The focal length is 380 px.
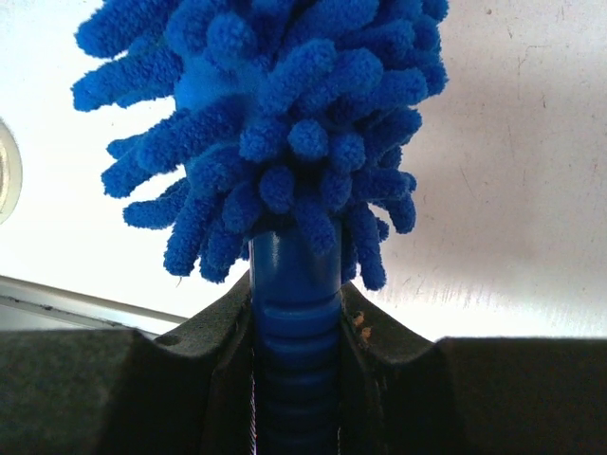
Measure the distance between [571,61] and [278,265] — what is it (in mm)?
201

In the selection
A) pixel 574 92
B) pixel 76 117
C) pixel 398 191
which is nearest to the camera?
pixel 398 191

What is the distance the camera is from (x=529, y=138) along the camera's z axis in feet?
0.661

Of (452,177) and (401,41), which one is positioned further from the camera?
(452,177)

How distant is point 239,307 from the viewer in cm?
9.8

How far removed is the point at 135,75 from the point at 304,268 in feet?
0.193

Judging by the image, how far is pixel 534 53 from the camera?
19.7 cm

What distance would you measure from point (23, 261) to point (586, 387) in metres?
0.343

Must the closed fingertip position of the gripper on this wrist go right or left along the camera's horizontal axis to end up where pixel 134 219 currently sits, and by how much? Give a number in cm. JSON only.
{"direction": "left", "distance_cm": 3.9}

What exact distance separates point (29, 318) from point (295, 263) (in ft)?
0.945

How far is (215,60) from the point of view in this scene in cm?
7.8

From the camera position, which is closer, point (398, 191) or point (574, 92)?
point (398, 191)

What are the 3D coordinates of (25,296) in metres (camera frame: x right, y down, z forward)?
(-0.213, 0.050, 0.285)

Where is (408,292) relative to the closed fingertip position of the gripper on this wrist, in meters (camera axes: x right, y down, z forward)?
(0.065, 0.019, 0.075)

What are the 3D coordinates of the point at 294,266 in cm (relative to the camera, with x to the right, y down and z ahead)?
(-0.2, 0.9, 9.6)

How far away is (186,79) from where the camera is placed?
8.4cm

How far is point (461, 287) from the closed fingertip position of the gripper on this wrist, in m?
0.117

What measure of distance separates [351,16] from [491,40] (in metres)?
0.165

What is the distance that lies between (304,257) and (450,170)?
14.8 centimetres

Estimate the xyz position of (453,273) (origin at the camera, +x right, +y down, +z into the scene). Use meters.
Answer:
(0.088, 0.024, 0.217)

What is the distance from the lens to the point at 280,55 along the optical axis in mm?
81

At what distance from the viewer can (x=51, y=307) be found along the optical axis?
0.281 metres

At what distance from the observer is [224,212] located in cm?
8.7

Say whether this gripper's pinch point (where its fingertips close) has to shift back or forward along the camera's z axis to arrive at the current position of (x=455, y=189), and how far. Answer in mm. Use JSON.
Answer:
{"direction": "forward", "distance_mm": 63}

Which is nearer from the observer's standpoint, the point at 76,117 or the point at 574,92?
the point at 574,92

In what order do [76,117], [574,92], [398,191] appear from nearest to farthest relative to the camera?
[398,191] < [574,92] < [76,117]

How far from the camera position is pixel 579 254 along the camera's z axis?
0.203m
